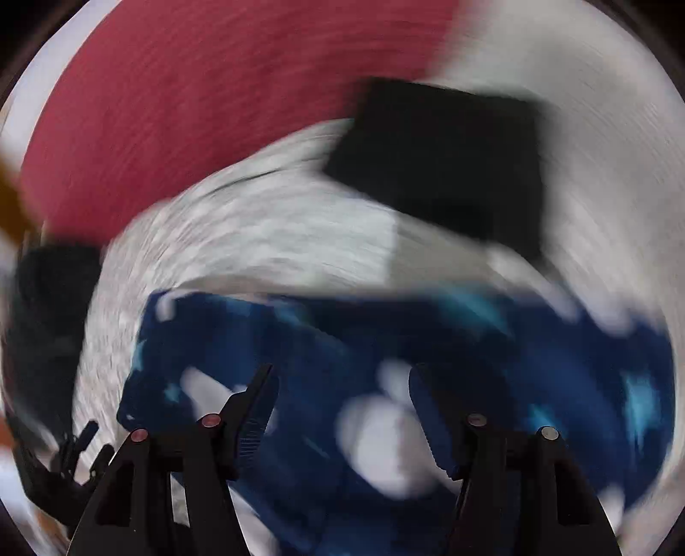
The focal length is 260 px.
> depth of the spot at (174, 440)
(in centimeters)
6.5 cm
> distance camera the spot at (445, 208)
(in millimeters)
233 mm
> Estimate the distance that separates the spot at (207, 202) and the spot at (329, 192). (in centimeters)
22.0 cm
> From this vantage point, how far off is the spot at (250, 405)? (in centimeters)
8.6 cm
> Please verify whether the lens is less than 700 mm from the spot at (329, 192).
yep
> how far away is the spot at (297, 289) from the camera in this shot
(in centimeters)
27.6 cm
